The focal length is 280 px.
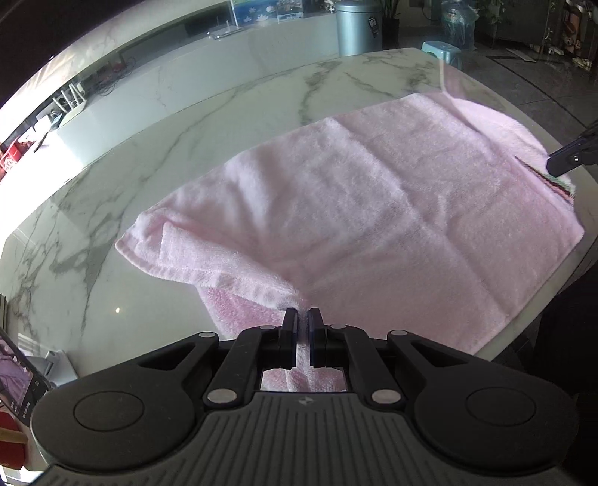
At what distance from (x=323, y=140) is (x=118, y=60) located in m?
1.576

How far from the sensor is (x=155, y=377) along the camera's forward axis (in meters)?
0.062

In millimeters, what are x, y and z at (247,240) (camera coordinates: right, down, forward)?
(-57, -9, 277)

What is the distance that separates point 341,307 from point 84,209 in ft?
1.428

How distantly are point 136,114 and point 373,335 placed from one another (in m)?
1.537

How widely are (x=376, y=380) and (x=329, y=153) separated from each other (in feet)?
1.009

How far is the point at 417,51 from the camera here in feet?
1.676

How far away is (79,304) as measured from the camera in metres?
0.263

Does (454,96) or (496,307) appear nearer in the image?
(496,307)

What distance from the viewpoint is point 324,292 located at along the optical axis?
0.237 metres

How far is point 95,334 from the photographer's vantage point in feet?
0.788

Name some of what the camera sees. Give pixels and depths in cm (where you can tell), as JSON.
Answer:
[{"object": "pink towel", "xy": [374, 209], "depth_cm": 27.5}, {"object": "white marble table", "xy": [187, 123], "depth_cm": 42.5}, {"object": "stand", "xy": [59, 369]}]

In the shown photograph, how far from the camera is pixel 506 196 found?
0.872 feet

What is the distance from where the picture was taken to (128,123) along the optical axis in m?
1.161

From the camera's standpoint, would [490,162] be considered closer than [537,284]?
No

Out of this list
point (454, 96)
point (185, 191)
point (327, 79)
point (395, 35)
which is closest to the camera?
point (185, 191)

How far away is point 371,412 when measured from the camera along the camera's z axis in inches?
2.10

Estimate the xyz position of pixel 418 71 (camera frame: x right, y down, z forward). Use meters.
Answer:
(0.231, -0.357, 0.444)
